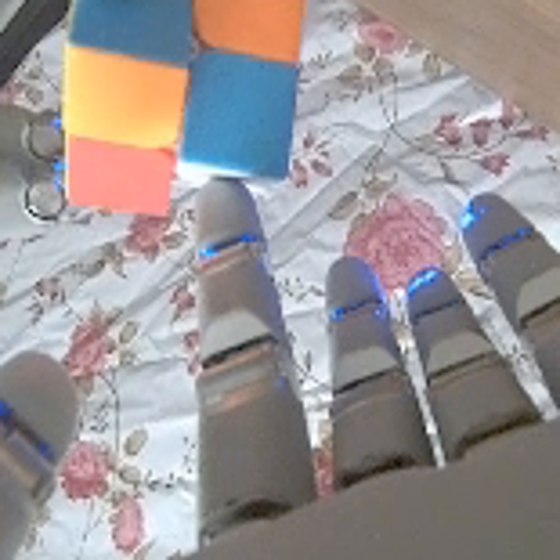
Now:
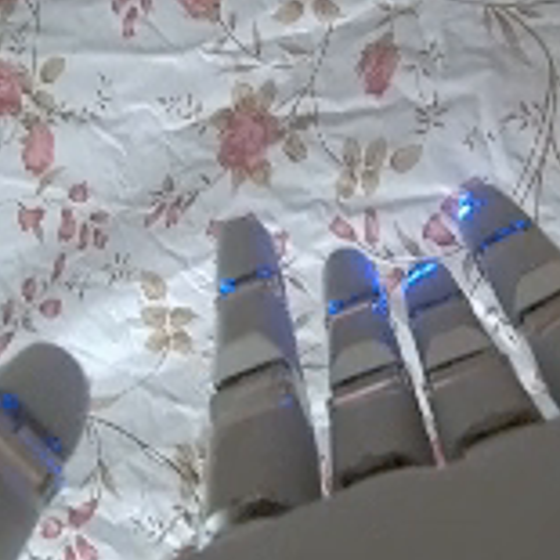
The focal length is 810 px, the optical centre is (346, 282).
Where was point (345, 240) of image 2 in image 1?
out of view
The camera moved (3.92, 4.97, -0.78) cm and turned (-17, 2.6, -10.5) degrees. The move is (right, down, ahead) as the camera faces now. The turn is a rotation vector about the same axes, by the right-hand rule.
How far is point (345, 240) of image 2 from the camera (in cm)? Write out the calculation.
Same point in image 1: out of view, so can't triangulate
Depth by eye ~ 60.0 cm
